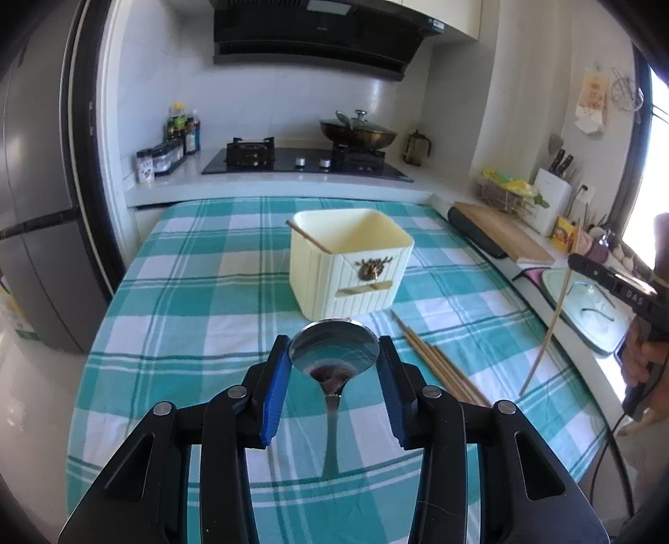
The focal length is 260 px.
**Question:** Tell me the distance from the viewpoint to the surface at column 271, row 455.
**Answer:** About 22.4 cm.

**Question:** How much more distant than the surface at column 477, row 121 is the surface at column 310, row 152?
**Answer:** About 27.3 cm.

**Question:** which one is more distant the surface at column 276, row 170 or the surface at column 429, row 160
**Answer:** The surface at column 429, row 160.

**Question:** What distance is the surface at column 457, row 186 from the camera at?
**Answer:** About 99.4 cm.

